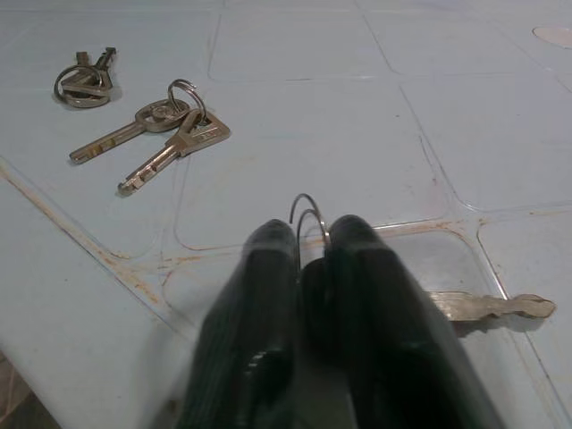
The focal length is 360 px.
Need depth of the point at [386, 88] from the camera. Report lengths in cm.
20.6 centimetres
Please tell me the depth of the point at [542, 277] as seen from the camera. Report lengths in cm.
12.0 centimetres
Let me know whether the point at [258, 236] is farther from the camera than 13 centimetres.
No
Relative to the camera, is the point at [30, 314] farther off than the point at [496, 84]?
No
does the camera sit more than 7 centimetres from the point at [31, 192]
Yes
